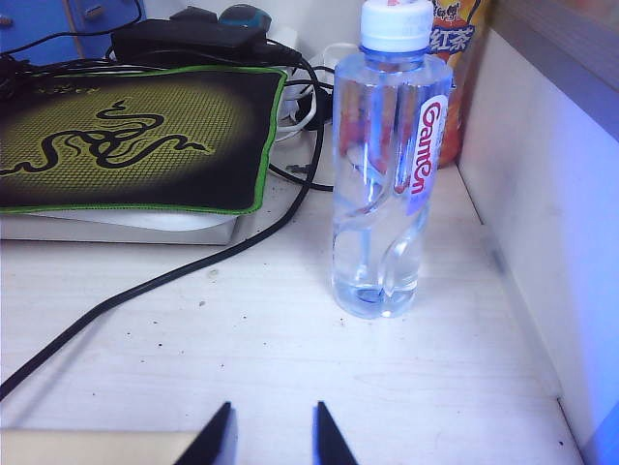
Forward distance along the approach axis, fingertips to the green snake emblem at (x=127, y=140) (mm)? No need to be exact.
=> About 264 millimeters, forward only.
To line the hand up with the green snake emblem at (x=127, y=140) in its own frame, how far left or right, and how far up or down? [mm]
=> To center the green snake emblem at (x=127, y=140) on the tool axis, the gripper moves 143 millimeters to the left and 38 millimeters down.
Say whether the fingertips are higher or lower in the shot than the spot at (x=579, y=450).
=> In the shot, the fingertips appear higher than the spot at (x=579, y=450).
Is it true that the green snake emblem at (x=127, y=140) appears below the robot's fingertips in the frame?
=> No.
